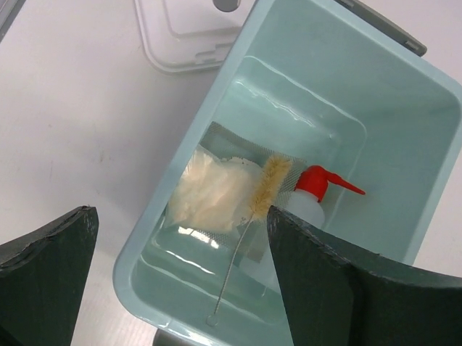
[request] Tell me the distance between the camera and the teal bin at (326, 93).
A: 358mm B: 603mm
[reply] A
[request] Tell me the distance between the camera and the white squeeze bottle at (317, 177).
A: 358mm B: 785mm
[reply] A
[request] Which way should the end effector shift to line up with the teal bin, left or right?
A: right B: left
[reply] A
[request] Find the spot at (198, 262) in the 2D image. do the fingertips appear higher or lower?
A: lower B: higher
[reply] B
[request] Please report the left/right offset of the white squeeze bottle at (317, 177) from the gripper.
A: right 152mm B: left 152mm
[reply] A
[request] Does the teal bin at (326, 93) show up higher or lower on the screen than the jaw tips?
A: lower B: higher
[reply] B
